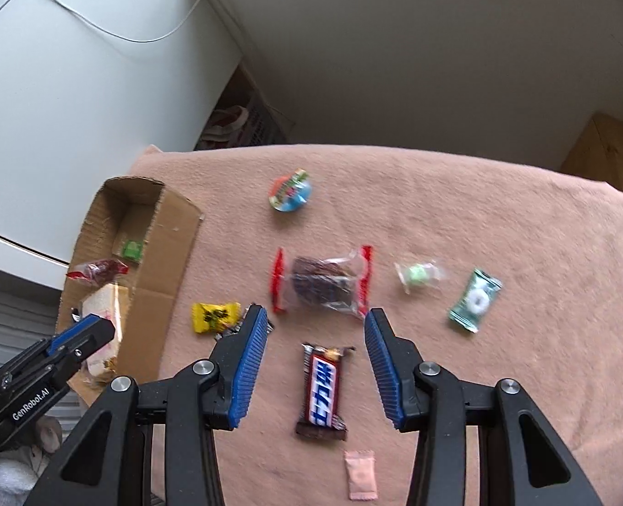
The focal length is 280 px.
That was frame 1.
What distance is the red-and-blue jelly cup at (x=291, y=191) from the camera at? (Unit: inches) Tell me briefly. Depth: 9.5 inches.
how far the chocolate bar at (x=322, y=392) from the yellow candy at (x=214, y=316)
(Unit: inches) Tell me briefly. About 4.7 inches, straight-line.
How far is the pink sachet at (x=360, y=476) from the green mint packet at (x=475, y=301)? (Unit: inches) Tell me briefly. Roughly 6.5 inches.
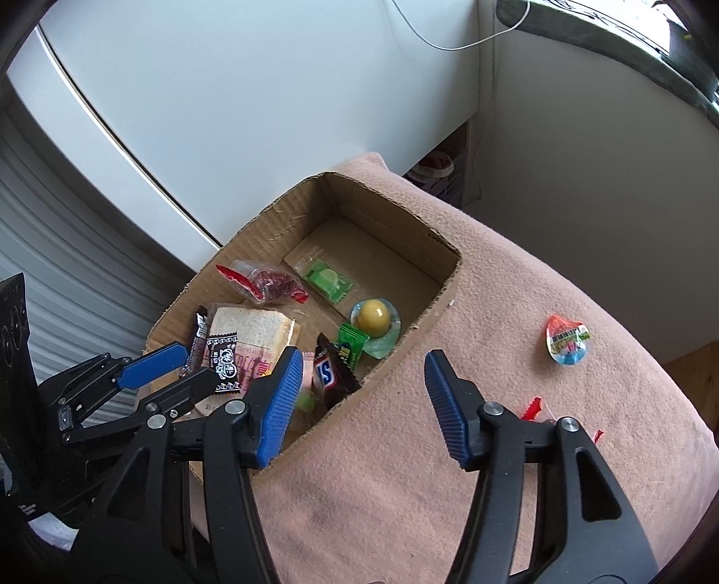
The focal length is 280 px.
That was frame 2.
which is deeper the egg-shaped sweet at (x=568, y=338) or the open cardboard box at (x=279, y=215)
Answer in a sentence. I'd go with the open cardboard box.
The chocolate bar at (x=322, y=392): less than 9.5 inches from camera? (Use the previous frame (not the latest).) Yes
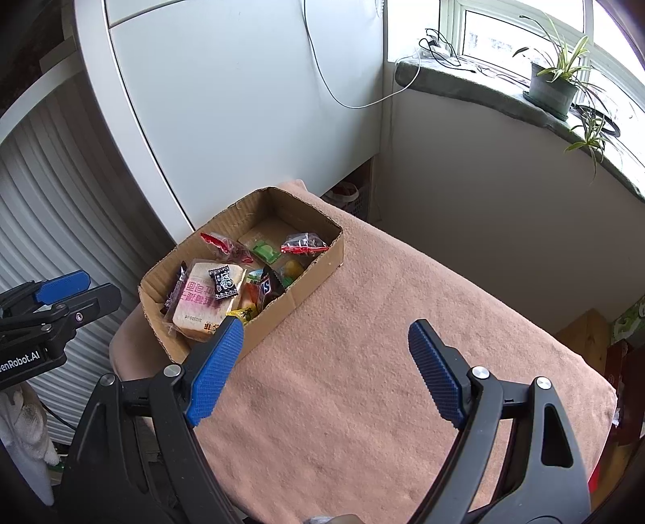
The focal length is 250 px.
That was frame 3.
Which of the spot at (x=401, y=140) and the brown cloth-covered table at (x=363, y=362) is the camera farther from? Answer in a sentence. The spot at (x=401, y=140) lies farther out.
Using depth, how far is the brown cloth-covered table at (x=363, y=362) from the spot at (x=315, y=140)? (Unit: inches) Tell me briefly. Looks like 18.0 inches.
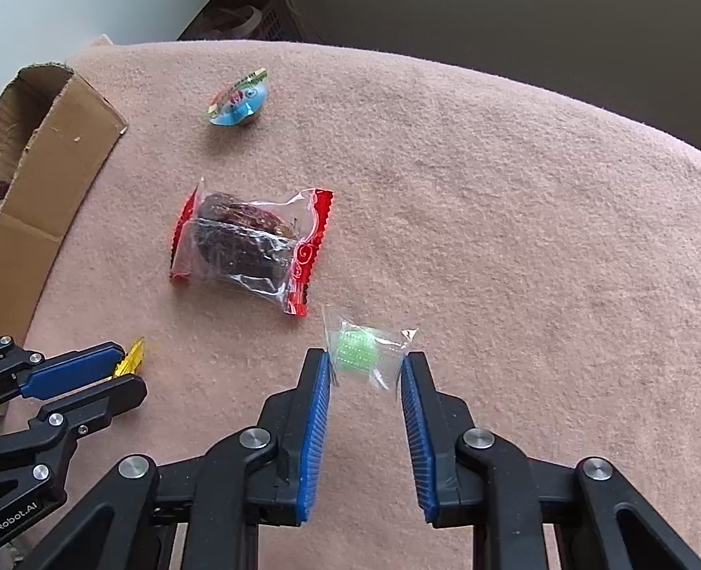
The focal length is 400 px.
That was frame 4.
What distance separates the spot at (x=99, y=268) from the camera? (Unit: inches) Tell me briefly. Looks like 8.4 inches.
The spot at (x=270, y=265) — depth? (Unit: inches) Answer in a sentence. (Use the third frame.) It's 13.7 inches away.
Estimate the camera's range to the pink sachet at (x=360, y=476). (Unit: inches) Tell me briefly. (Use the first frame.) 6.7 inches or so.
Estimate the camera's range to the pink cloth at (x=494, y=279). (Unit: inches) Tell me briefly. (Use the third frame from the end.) Roughly 9.0 inches from the viewpoint.
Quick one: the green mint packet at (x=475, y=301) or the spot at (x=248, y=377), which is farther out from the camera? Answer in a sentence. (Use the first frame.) The green mint packet at (x=475, y=301) is the more distant one.
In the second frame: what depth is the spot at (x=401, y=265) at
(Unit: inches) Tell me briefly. 9.9 inches from the camera.
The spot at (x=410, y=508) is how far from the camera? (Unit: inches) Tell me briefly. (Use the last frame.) Roughly 5.7 inches from the viewpoint.
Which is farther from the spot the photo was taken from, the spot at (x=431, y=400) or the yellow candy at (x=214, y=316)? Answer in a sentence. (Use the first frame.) The yellow candy at (x=214, y=316) is further away.
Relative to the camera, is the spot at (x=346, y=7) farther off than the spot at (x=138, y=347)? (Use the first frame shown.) Yes
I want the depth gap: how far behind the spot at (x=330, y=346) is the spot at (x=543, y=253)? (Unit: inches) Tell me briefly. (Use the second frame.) Looks like 22.4 inches.
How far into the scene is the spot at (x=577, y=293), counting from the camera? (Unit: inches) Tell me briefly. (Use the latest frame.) Somewhere near 5.9 inches.
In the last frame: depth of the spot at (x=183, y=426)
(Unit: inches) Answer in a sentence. It's 6.9 inches away.
